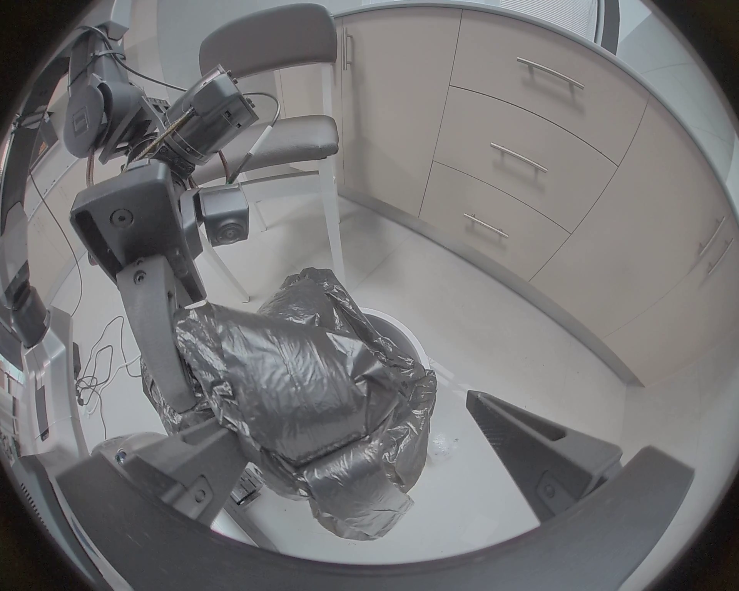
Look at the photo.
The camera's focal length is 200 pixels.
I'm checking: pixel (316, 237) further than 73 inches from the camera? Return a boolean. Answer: false
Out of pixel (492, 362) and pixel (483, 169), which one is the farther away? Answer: pixel (492, 362)
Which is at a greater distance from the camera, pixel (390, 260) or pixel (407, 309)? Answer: pixel (390, 260)
